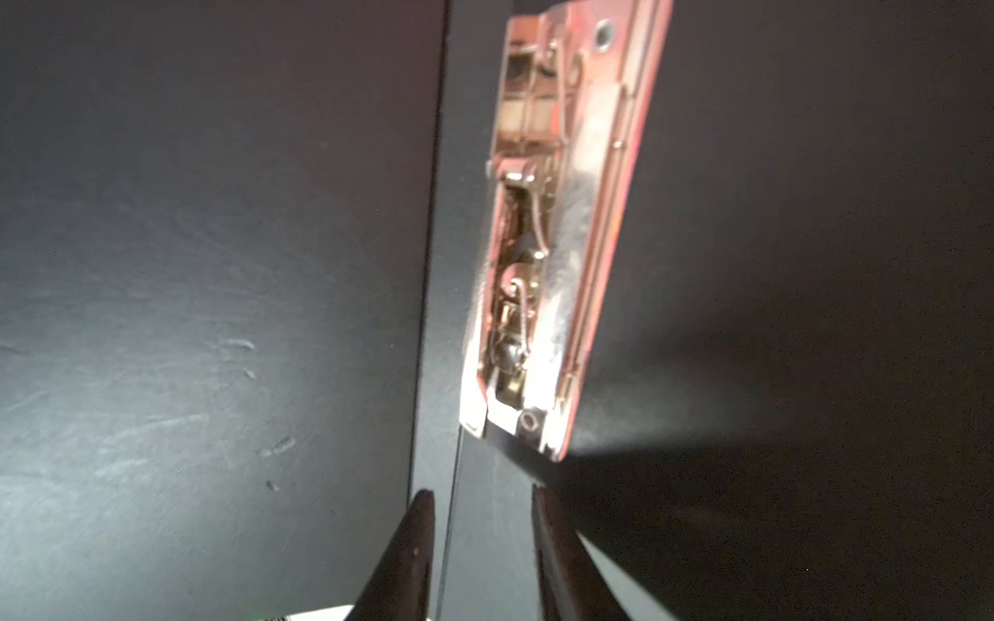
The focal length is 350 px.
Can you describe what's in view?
A shiny metal mechanism with small levers and a plate is attached to a dark, scuffed surface that has a fold running along it, with two dark gripper tips at the bottom.

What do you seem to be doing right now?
I seem to be reaching toward a dark folder or binder with a metal clip, though the exact task isn't clear.

Relative to my gripper, is the bright metal clip at (554,242) on the left or the right? Tell me briefly.
Right, as far as I can tell.

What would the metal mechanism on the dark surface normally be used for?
It looks like a binder or folder clip, which is normally used to hold papers in place.

